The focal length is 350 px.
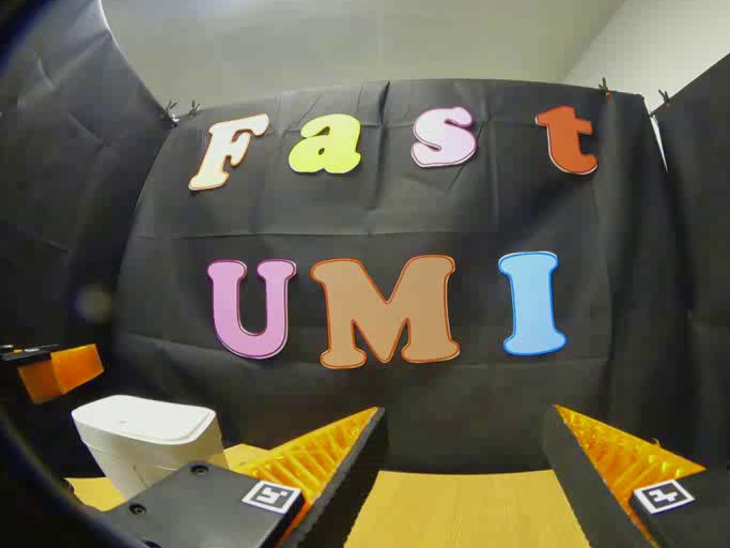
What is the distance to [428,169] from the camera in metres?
0.996

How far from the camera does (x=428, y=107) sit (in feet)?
3.512

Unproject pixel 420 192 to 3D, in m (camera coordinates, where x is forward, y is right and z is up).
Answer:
(0.974, 0.151, 0.267)

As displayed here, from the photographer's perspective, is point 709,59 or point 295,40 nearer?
point 709,59

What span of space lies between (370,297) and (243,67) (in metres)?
2.167

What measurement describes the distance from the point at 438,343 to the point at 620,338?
0.507m

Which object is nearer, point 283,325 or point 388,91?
point 283,325

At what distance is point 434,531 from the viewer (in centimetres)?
49.6

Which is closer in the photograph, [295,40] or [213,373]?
[213,373]

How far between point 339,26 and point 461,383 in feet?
7.619

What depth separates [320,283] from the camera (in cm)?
91.8

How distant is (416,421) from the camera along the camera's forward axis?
822 millimetres

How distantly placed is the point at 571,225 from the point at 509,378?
1.762 ft

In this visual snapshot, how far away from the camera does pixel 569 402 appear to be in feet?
2.425

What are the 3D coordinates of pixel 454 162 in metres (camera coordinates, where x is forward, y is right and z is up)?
(0.996, 0.257, 0.389)

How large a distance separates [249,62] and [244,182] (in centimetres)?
163.5

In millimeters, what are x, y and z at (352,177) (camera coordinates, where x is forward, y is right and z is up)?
(1005, -48, 320)

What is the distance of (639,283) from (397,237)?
718 millimetres

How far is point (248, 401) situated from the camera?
86.8 cm

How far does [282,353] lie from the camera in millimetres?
888

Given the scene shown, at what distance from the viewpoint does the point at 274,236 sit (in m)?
0.962
